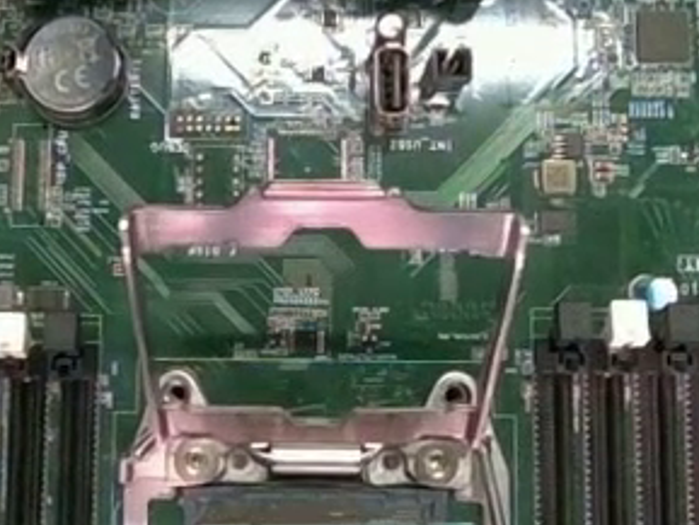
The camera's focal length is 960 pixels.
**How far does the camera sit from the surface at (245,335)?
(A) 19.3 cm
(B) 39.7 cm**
(A)

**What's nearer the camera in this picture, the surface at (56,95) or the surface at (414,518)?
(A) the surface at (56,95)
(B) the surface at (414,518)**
(B)

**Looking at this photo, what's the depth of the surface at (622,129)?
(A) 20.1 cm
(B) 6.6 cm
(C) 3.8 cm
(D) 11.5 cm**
(A)

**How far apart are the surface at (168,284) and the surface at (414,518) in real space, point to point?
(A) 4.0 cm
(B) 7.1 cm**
(B)

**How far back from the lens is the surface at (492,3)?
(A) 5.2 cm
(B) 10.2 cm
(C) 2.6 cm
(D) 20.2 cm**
(D)

